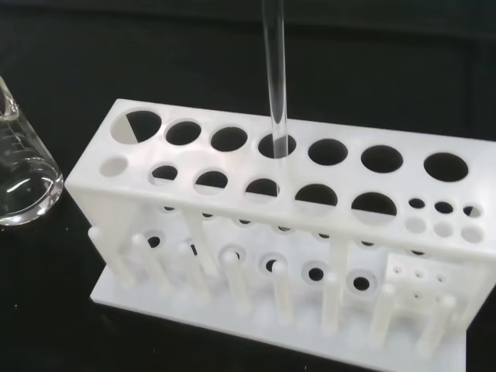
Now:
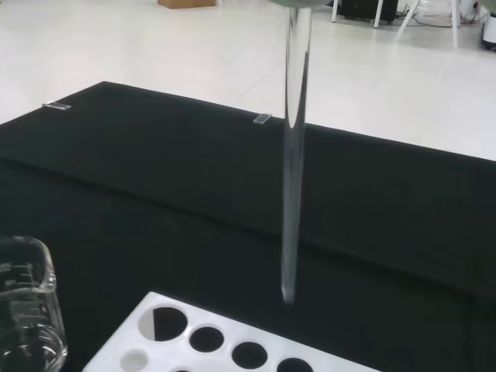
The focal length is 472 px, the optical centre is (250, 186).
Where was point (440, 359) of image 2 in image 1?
[438, 114]
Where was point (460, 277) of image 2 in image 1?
[460, 27]
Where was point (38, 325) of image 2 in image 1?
[26, 158]
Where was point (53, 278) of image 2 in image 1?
[13, 104]
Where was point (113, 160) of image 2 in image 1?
out of view
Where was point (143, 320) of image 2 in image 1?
[116, 127]
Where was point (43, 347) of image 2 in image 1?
[42, 179]
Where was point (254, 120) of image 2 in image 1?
out of view
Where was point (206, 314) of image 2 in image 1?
[180, 109]
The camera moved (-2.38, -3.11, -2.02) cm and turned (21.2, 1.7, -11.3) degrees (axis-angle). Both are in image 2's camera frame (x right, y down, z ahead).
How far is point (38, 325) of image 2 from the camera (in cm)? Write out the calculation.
In image 1: (26, 158)
Lens distortion: small
With the camera's turn undone = (26, 158) rotated by (-21.2, -1.7, 11.3) degrees = (-6, 289)
Shift in x = -6 - 38 = -44 px
Pixels from centre = -6 - 250 = -256 px
Depth = (focal length * move right - pixels from centre * move ahead) / shift = (472 * (-2.38) - (-256) * (-2.02)) / (-44) = (-1123.36 - 517.12) / (-44) = -1640.48 / (-44) = 37.3 cm
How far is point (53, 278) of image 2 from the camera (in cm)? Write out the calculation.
In image 1: (13, 104)
Lens distortion: small
With the camera's turn undone = (13, 104) rotated by (-21.2, -1.7, 11.3) degrees = (2, 233)
Shift in x = 2 - 53 = -51 px
Pixels from centre = 2 - 250 = -248 px
Depth = (focal length * move right - pixels from centre * move ahead) / shift = (472 * (-2.38) - (-248) * (-2.02)) / (-51) = (-1123.36 - 500.96) / (-51) = -1624.32 / (-51) = 31.8 cm
